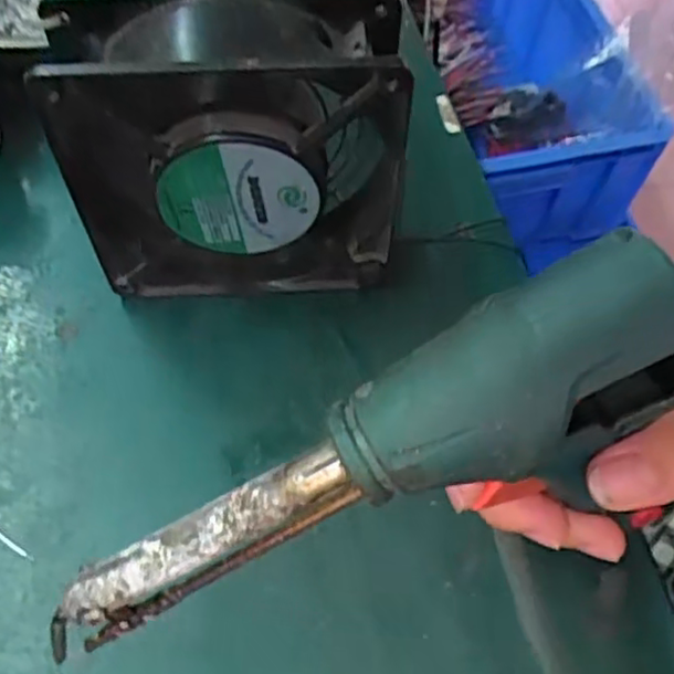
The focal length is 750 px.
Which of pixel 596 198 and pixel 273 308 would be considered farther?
pixel 596 198

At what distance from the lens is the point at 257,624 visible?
256mm

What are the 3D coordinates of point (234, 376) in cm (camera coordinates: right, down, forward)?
(-4.3, 1.7, 31.1)

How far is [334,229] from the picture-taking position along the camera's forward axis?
1.078 ft

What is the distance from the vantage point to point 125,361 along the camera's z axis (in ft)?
1.02

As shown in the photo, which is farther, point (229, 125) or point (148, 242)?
point (148, 242)

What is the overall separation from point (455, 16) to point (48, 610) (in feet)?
3.25

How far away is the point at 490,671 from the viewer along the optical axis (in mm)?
251

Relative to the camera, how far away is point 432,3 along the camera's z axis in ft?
1.93

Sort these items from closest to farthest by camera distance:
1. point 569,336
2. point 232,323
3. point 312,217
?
point 569,336 < point 312,217 < point 232,323

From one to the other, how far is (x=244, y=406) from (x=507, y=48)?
2.832 feet

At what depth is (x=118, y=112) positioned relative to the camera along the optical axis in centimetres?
24.0

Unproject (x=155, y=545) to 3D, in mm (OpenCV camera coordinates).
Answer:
(-45, 52, 184)

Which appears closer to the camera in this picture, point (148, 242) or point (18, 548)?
point (18, 548)

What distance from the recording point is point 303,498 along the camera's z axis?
0.585 feet

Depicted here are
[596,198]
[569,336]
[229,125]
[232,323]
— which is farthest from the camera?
[596,198]

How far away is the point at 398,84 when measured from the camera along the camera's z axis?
0.764ft

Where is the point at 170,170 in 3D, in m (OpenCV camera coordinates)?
(-0.058, -0.058, 0.261)

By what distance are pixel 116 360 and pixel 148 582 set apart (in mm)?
144

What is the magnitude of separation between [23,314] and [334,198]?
0.14 meters

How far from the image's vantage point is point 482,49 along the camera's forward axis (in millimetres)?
1012

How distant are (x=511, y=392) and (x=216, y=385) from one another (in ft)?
0.56

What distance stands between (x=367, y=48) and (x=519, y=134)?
79.9cm
